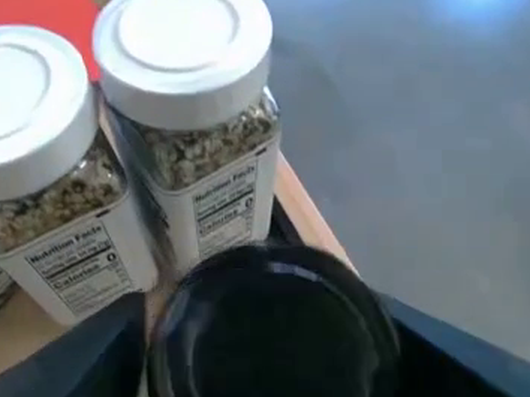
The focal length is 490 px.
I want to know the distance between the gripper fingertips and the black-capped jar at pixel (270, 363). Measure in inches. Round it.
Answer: approx 1 in
